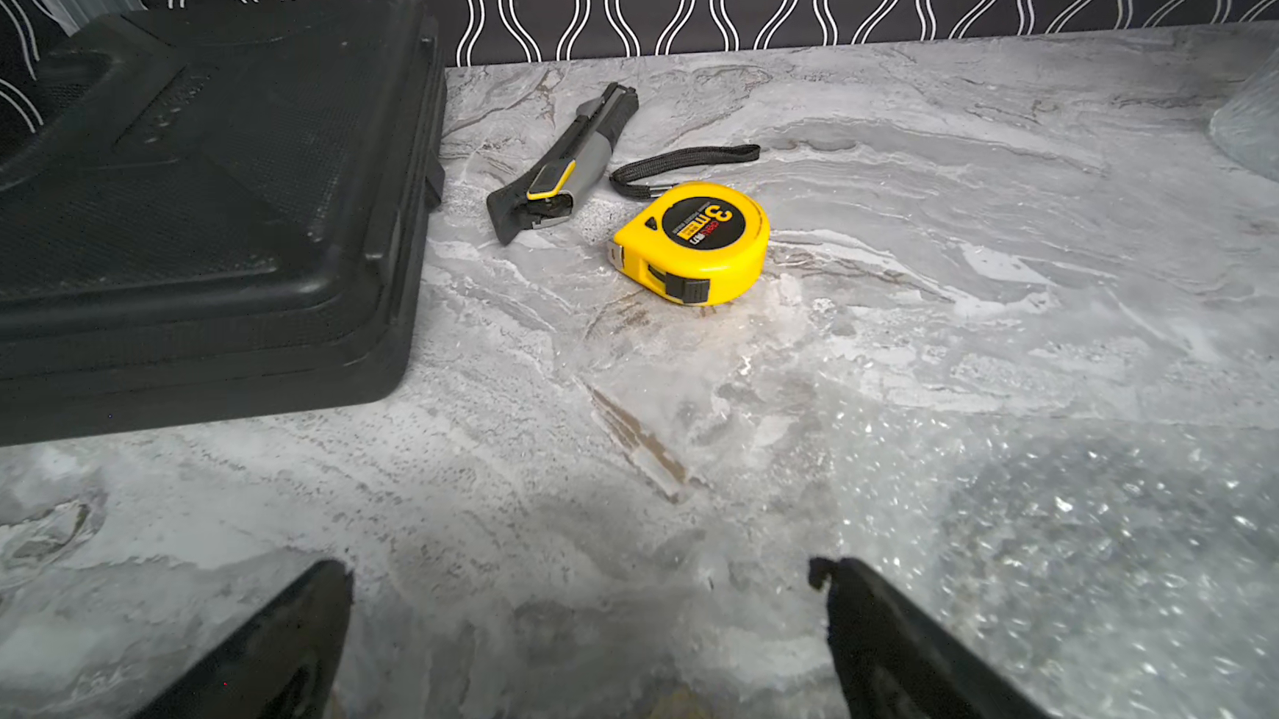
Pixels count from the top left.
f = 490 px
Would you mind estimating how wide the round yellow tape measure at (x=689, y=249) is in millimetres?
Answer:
57
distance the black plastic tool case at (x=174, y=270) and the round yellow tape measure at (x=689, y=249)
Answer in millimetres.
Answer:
179
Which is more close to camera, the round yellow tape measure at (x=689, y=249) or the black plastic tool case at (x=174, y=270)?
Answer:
black plastic tool case
